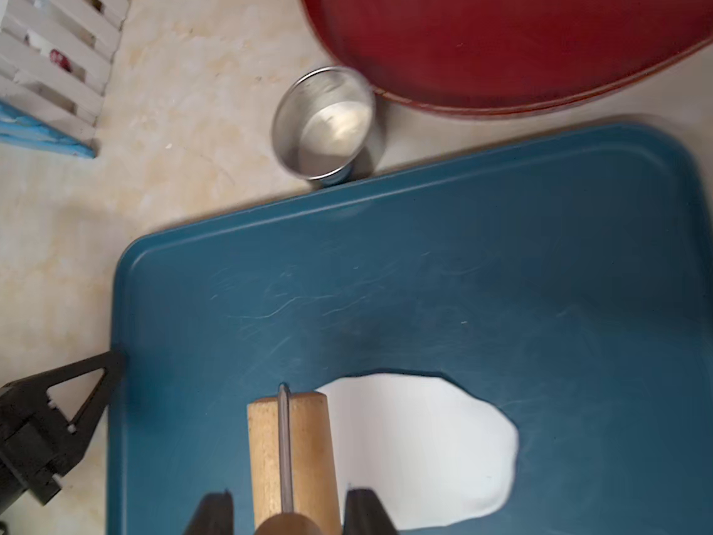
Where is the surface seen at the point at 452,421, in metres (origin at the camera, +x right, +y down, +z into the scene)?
(0.052, 0.082, 0.248)

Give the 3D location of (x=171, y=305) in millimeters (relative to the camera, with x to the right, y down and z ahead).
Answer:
(-154, 29, 326)

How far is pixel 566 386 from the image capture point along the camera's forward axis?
0.24 metres

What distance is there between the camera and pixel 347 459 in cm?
26.0

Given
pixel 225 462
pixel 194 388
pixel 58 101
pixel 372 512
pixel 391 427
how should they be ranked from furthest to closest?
pixel 58 101, pixel 194 388, pixel 225 462, pixel 391 427, pixel 372 512

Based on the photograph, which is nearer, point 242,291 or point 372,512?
point 372,512

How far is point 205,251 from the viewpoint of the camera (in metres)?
0.32

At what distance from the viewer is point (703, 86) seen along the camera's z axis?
0.819ft

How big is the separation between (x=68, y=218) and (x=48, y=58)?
0.14 m

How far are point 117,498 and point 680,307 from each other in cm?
38.7

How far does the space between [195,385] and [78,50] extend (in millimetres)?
316

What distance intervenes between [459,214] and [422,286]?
45 millimetres

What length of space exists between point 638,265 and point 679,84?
0.09 meters

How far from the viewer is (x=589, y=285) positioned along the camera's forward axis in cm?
24.3

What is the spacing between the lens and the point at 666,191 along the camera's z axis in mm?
242

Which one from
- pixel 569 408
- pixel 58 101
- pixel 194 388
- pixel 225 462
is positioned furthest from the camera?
pixel 58 101

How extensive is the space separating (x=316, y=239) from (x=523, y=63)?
15.7 centimetres

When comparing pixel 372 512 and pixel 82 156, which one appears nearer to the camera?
pixel 372 512

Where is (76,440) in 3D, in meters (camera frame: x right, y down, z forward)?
(-0.201, 0.116, 0.267)

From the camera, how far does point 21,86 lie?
326 millimetres

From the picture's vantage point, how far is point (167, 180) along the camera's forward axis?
355 millimetres

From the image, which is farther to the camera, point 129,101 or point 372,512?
point 129,101

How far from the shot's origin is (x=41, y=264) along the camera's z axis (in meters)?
0.39
